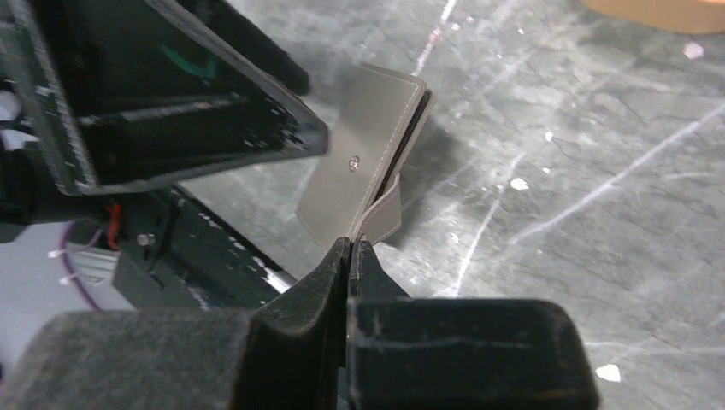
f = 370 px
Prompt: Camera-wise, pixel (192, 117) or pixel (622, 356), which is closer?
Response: pixel (192, 117)

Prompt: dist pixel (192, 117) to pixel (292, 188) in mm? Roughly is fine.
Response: 142

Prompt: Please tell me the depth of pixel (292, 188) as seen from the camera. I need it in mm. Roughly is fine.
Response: 266

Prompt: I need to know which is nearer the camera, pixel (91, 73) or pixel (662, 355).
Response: pixel (91, 73)

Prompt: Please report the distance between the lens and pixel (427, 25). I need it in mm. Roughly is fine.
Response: 218

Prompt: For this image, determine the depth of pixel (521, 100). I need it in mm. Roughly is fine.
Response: 199

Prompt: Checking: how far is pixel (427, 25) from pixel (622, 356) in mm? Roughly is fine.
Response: 208

